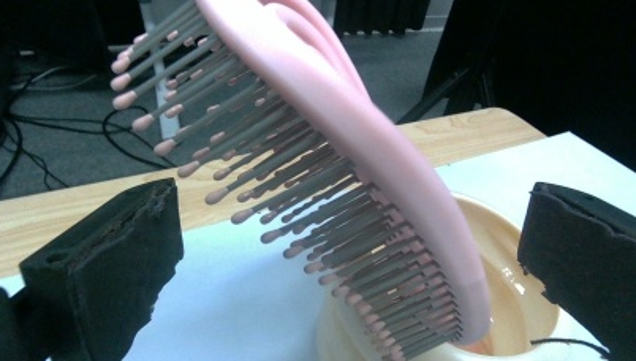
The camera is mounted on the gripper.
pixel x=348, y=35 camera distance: 2225 mm
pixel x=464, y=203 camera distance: 171 mm
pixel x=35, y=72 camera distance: 1515 mm
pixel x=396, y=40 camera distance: 2290 mm
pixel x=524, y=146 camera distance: 387 mm
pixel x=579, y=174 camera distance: 359 mm
